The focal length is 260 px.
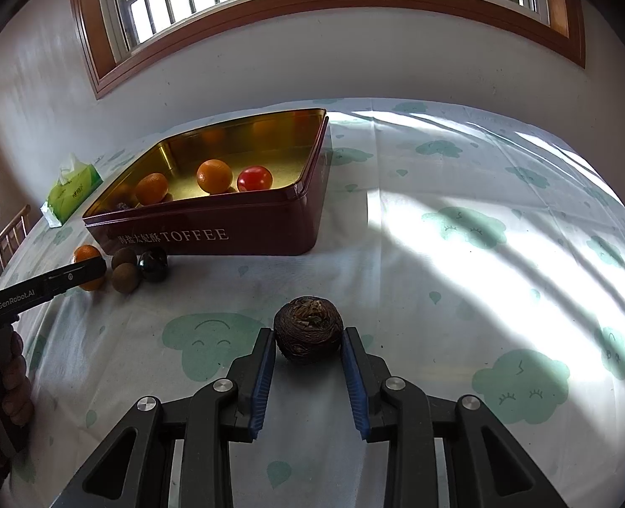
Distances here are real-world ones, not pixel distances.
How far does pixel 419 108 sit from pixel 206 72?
0.550 metres

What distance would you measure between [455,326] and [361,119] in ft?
1.102

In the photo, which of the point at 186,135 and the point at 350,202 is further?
the point at 186,135

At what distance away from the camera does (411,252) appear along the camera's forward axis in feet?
0.523

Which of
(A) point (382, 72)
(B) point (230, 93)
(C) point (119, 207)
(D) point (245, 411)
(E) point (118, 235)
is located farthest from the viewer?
(B) point (230, 93)

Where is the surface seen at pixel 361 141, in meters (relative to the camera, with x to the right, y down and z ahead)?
(0.060, -0.137, 0.290)

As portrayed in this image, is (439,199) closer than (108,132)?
Yes

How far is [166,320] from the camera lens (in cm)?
14.7

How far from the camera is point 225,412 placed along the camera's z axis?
2.56 inches

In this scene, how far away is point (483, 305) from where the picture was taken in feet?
0.411

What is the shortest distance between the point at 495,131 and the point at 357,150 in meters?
0.268

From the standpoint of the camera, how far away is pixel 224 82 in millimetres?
553

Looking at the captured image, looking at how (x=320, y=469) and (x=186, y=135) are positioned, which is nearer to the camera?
(x=320, y=469)

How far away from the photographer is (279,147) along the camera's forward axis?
0.967ft

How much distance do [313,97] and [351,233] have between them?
1.743ft

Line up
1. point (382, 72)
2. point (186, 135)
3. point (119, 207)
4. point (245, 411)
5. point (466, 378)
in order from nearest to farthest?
point (245, 411), point (466, 378), point (119, 207), point (186, 135), point (382, 72)

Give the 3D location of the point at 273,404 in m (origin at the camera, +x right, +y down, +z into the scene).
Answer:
(-0.018, 0.071, 0.107)

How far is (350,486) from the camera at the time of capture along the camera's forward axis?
7.5 cm

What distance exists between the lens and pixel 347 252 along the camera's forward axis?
6.59 inches

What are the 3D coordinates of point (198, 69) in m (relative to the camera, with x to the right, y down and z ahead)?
(-0.304, -0.514, 0.525)

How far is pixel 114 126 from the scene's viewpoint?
2.219 ft

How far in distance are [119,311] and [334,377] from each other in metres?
0.168

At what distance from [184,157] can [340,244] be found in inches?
10.82
